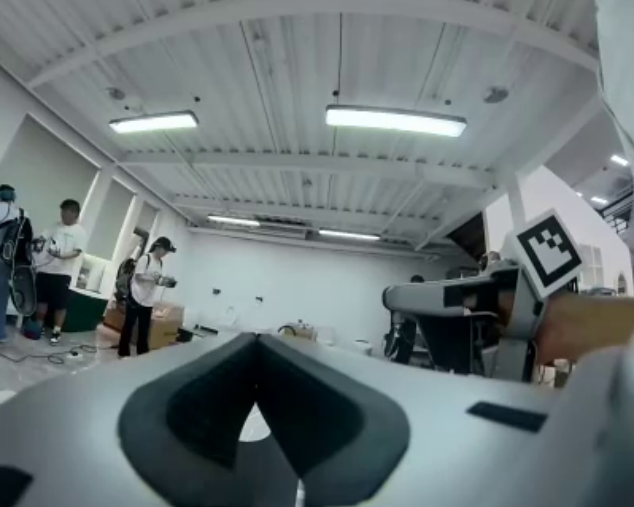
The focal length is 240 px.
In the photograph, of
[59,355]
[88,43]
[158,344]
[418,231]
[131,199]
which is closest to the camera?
[88,43]

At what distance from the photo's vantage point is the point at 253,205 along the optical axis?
4.383 m

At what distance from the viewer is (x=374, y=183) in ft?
11.152

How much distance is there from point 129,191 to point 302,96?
372.5 cm

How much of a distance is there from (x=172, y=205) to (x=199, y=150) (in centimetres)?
214.1

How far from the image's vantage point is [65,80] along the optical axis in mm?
1279

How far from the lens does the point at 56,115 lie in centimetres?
160.0

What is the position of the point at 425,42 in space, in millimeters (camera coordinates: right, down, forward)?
(879, -1454, 1342)

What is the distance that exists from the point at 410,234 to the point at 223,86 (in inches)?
176.44

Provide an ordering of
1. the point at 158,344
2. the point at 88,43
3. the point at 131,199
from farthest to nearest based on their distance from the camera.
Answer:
the point at 131,199
the point at 158,344
the point at 88,43

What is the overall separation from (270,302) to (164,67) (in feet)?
14.036

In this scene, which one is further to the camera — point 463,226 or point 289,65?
point 463,226

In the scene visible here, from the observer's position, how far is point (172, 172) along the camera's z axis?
343.0 centimetres

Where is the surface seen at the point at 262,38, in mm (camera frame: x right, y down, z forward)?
(-315, -1596, 1343)

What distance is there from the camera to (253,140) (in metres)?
2.587

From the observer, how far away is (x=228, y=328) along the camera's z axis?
462.0 centimetres

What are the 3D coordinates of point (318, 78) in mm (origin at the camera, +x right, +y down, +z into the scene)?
(82, -1454, 1730)

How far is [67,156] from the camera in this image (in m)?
2.008

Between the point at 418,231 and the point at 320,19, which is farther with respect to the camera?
the point at 418,231

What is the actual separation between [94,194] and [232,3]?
351.2 centimetres

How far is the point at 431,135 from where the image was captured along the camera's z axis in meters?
2.329

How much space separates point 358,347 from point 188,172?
4.630 meters
